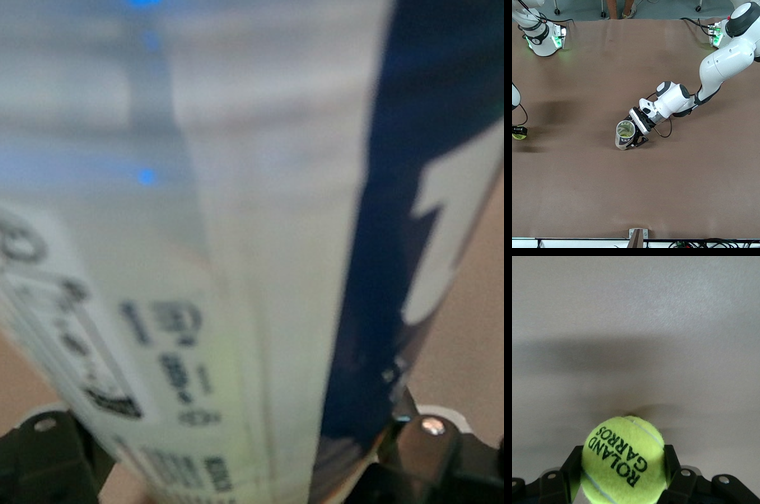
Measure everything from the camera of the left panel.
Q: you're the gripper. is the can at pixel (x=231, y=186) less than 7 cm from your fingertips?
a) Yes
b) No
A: b) No
